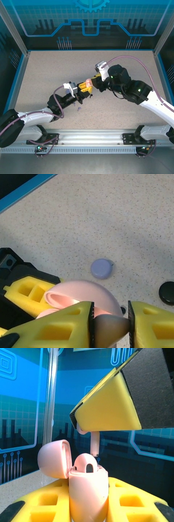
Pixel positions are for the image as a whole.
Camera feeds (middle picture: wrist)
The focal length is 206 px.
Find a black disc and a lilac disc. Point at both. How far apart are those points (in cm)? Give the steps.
Black disc: at (171, 292), depth ≈ 41.5 cm
Lilac disc: at (102, 267), depth ≈ 46.8 cm
Difference across the image ≈ 14.7 cm
Depth difference = 46.8 - 41.5 = 5.3 cm
Distance = √(difference across the image² + depth difference²) = √(14.7² + 5.3²) = 15.6 cm
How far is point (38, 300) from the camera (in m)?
0.137
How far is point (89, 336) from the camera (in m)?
0.074
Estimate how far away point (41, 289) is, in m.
0.141
